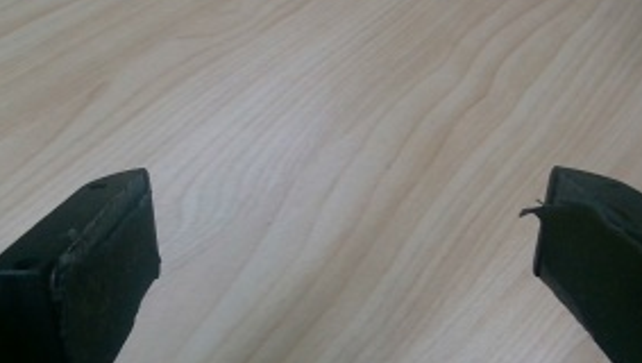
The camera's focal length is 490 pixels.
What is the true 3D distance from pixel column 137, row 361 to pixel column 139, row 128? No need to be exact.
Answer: They're about 10 cm apart.
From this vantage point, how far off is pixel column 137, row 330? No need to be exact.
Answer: Close to 18 cm.
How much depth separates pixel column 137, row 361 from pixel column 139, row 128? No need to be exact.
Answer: I'd say 5 cm.
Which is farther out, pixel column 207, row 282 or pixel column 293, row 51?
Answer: My answer is pixel column 293, row 51.
